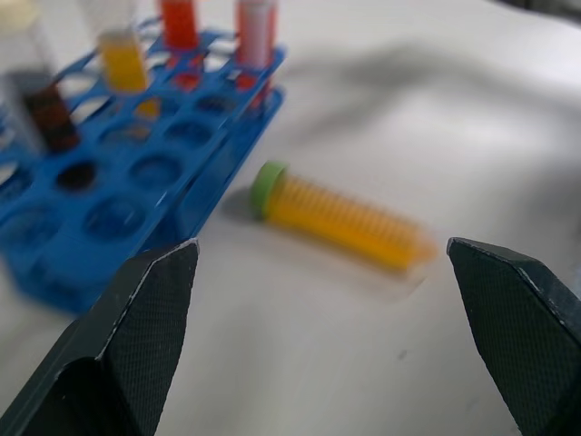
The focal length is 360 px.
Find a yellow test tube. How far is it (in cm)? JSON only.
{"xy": [287, 200], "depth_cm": 20.9}
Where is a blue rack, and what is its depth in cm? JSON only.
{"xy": [125, 200], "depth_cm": 17.4}
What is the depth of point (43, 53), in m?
0.159
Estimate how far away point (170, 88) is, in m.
0.239
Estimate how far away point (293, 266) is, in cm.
21.0
